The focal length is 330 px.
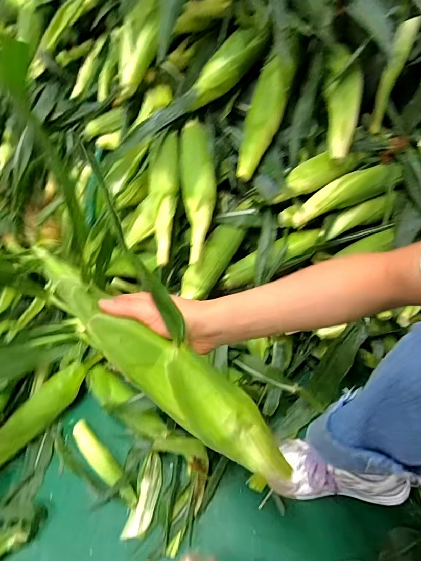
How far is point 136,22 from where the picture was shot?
587 mm

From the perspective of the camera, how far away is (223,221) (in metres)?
0.626

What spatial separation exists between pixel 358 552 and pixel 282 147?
0.711 meters

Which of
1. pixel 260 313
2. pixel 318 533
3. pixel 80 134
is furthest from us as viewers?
pixel 80 134

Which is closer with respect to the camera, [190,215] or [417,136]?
[190,215]

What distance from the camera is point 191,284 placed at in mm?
614

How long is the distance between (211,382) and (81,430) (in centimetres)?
48.7

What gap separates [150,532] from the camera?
565 millimetres

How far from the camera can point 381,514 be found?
1.895ft

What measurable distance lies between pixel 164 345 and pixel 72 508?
0.505 m

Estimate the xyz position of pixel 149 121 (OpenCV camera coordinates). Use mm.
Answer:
(-111, -290, 609)

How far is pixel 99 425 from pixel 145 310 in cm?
49.0

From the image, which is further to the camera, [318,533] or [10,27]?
[10,27]

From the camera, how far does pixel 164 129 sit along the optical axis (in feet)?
1.993

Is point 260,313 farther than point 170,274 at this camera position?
No

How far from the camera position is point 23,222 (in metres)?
0.768

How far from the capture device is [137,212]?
0.667 meters

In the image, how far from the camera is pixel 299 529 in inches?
22.84

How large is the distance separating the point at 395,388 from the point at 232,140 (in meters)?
0.506

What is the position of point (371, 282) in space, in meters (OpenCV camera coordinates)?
(0.171, 0.002, 0.355)

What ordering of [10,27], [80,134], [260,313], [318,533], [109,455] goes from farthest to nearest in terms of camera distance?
[10,27] > [80,134] > [109,455] > [318,533] > [260,313]

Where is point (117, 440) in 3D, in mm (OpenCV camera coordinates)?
(-191, 327, 682)

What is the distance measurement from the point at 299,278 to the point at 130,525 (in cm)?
53.1
